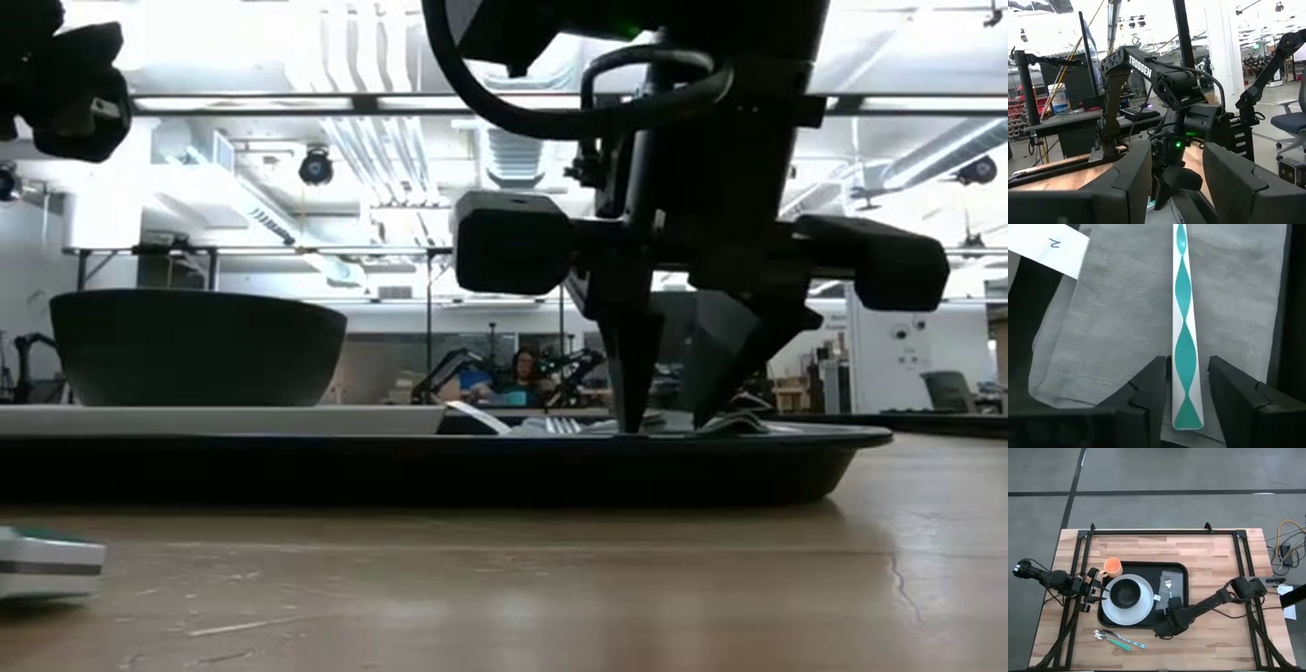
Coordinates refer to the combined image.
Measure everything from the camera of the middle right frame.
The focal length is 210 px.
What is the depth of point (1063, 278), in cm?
12.1
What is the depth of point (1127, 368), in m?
0.114
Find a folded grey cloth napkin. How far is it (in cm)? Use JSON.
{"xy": [1115, 312], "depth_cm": 11.6}
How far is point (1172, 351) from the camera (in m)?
0.106
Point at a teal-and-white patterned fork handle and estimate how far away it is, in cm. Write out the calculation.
Pixel: (1184, 339)
Edge pixels: (1187, 238), (1187, 430)
Size in pixels = 430 - 238 = 192 px
Actual size ~ 10.5 cm
Distance from the camera = focal length * actual size / size in pixels = 210 * 10.5 / 192 = 11.5 cm
